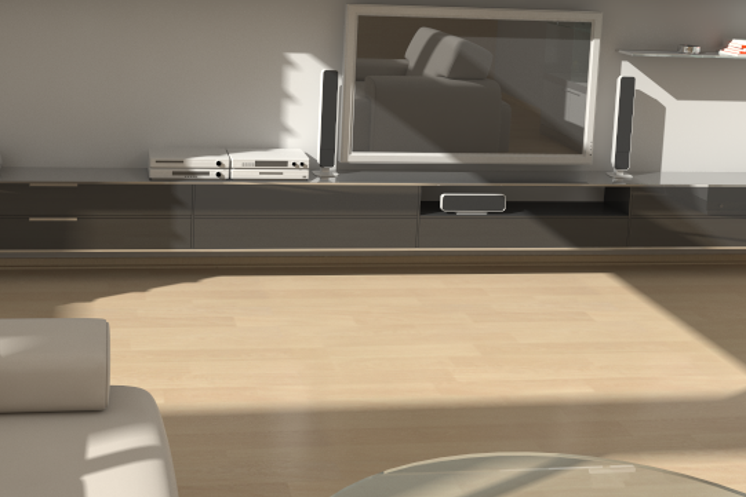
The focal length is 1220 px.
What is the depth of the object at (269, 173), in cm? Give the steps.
Edge pixels: (229, 174), (309, 173)
Real span: about 35.8 cm
Span in pixels = sqrt((309 - 229)^2 + (174 - 173)^2) = 80 px
Depth = focal length * real span / span in pixels = 1220 * 35.8 / 80 = 546.0 cm
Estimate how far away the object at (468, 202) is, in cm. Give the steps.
Edge pixels: (439, 204), (506, 204)
Real span: about 30.7 cm
Span in pixels = 506 - 439 = 67 px
Depth = focal length * real span / span in pixels = 1220 * 30.7 / 67 = 559.0 cm
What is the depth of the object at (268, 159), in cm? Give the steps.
Edge pixels: (230, 159), (309, 159)
Real span: about 35.5 cm
Span in pixels = 309 - 230 = 79 px
Depth = focal length * real span / span in pixels = 1220 * 35.5 / 79 = 548.2 cm
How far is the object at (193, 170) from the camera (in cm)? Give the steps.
Edge pixels: (148, 168), (228, 168)
Real span: about 35.7 cm
Span in pixels = 228 - 148 = 80 px
Depth = focal length * real span / span in pixels = 1220 * 35.7 / 80 = 544.4 cm
